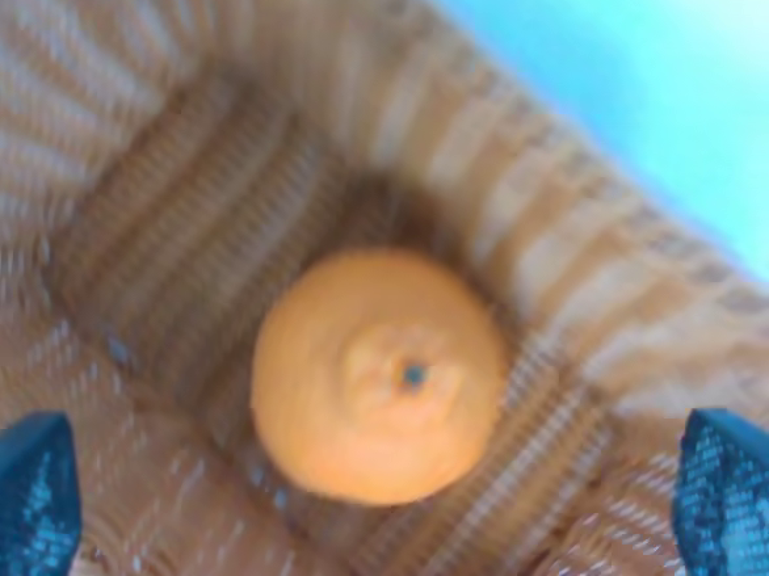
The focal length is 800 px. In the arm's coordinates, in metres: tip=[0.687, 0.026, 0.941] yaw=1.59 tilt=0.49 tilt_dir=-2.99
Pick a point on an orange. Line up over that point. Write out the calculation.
Orange: at (382, 373)
Spot straight below the gripper: (373, 393)
Gap right in the picture: about 0.002 m
Gap up in the picture: about 0.006 m
Picture right, in the arm's axes = (cos(yaw), sin(yaw)) = (cos(1.59), sin(1.59)) = (-0.019, 1.000)
Picture up, in the arm's axes = (-sin(yaw), cos(yaw)) = (-1.000, -0.019)
Move = gap right * picture right + gap up * picture up = 0.002 * (-0.019, 1.000) + 0.006 * (-1.000, -0.019) = (-0.006, 0.002) m
New position = tip + move = (0.687, 0.026) + (-0.006, 0.002) = (0.681, 0.028) m
Distance to move = sqrt((-0.006)^2 + 0.002^2) = 0.006 m
Lined up to begin with (within 0.02 m)? 0.006 < 0.02, so yes
